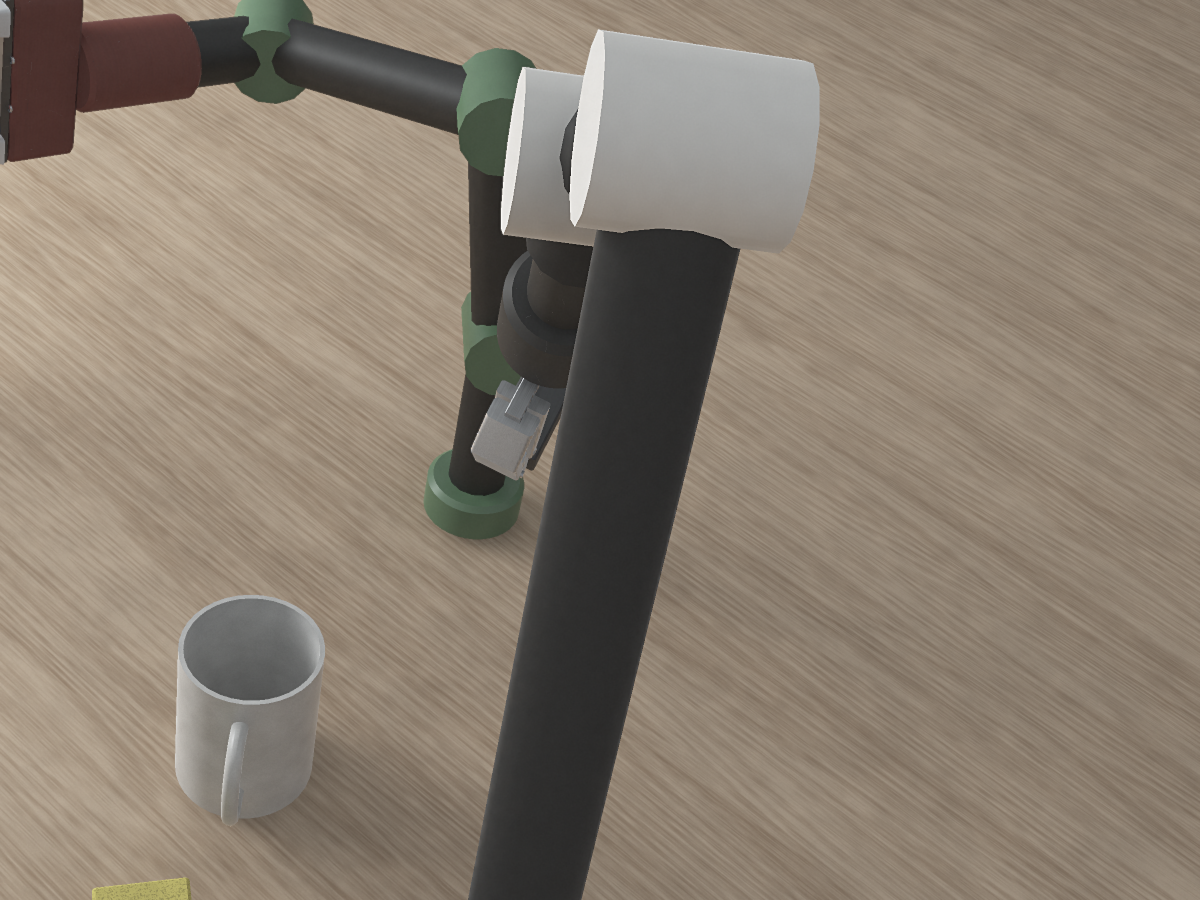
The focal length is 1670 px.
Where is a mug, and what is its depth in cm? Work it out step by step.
Location: (247, 732)
Opposite edges: (246, 818), (252, 595)
Size in the image = √((252 − 246)² + (818 − 595)²) = 223 px
Actual size ≈ 14.0 cm
Distance = focal length × actual size / size in the image = 1670 × 14.0 / 223 = 104.8 cm
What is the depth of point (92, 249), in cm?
144.6
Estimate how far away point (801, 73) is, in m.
0.575
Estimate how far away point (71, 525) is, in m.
1.205
